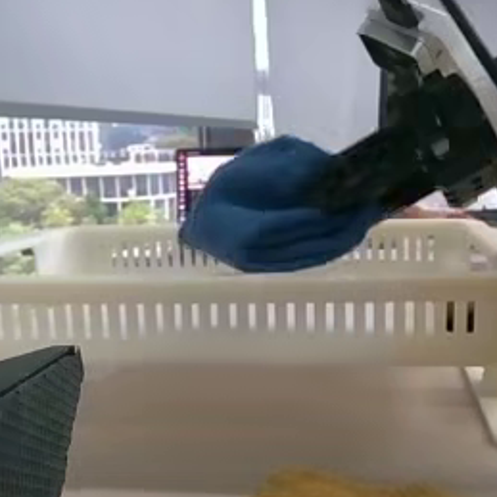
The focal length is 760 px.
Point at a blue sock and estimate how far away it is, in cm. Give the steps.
Location: (275, 204)
Edge pixels: (225, 263), (340, 159)
Apparent span = sqrt((340 - 225)**2 + (263 - 159)**2) = 155 px
Physical span ~ 7.3 cm
Distance = focal length * physical span / apparent span = 760 * 7.3 / 155 = 35.8 cm
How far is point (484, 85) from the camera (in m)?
0.33
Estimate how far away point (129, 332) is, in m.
0.39
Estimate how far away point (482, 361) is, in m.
0.40
